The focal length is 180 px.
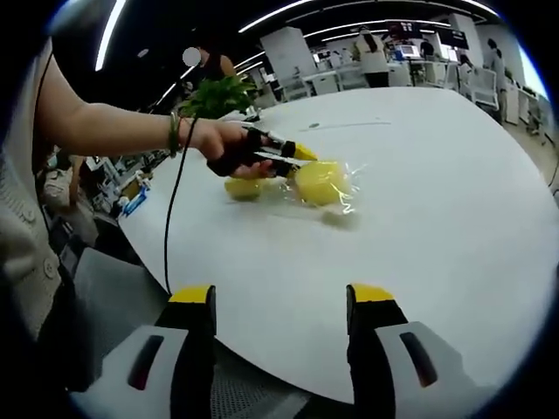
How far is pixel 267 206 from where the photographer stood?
1.097ft

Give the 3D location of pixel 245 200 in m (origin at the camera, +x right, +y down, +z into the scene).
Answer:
(-0.072, -0.014, 0.378)

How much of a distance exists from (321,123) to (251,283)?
543mm

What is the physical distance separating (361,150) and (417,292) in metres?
0.310

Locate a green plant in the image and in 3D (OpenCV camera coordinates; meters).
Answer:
[219, 94], at (-0.271, -0.500, 0.678)

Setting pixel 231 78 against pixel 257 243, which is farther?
pixel 231 78

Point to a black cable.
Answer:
(169,209)

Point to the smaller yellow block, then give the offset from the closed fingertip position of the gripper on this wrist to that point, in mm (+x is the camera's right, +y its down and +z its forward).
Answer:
[245,188], offset (-82, -94, 241)

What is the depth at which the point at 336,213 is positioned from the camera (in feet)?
0.850

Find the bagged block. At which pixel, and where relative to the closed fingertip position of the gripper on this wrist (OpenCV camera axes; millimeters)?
(321, 182), offset (49, -91, 136)

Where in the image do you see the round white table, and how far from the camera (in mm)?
(436, 218), 179 mm

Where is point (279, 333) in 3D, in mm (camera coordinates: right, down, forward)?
(-1, 134, 163)

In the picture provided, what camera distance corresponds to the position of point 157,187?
85.7cm

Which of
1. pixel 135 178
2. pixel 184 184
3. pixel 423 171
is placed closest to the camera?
pixel 423 171

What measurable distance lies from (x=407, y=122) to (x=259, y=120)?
80.0 centimetres

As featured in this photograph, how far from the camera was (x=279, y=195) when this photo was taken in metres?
0.348

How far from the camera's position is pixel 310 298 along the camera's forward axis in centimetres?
18.2

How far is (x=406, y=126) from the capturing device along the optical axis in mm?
370

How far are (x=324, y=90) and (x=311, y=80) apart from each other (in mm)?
290

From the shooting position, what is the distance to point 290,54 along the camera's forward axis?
3.872 meters

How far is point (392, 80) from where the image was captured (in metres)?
1.947

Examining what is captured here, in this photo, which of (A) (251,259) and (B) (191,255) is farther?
(B) (191,255)
